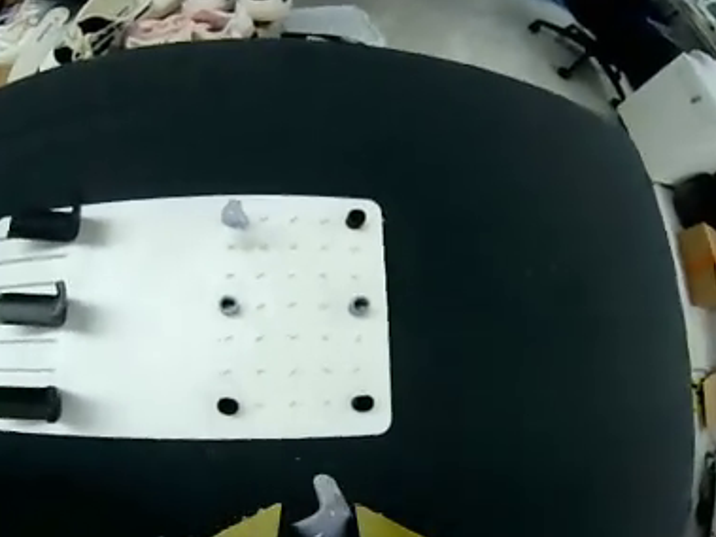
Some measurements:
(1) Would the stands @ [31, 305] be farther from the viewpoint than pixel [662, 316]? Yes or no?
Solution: no
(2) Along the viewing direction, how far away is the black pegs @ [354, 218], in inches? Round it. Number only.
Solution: 11
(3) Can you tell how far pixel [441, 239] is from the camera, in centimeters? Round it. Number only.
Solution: 29
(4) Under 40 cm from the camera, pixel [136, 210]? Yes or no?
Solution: yes
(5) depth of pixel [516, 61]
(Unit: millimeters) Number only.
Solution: 1670
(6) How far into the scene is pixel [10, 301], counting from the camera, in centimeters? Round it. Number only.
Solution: 18
